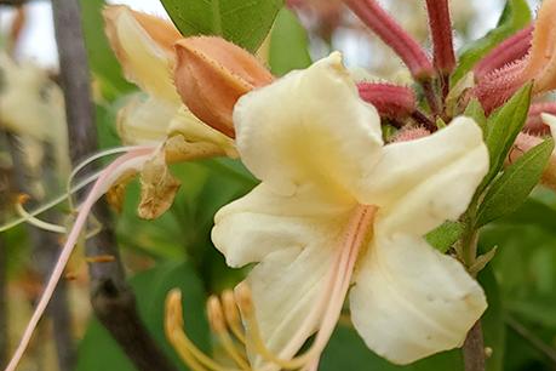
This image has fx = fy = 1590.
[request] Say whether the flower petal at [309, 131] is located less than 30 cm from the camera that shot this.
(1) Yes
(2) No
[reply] 1
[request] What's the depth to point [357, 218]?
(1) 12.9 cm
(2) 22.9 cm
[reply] 2
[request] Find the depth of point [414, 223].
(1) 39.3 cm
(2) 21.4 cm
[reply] 2
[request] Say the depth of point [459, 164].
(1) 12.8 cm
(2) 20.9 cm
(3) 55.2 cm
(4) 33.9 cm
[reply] 2
